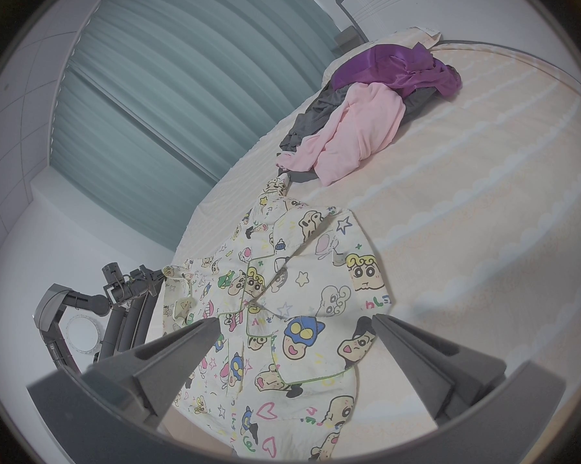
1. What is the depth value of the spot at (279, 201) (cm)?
31.0 cm
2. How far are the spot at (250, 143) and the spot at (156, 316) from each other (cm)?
150.0 cm
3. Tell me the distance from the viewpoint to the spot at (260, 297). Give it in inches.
10.1 in
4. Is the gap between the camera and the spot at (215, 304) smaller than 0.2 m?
no
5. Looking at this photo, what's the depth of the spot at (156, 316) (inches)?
27.3 in
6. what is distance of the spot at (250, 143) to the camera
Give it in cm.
140.7 cm
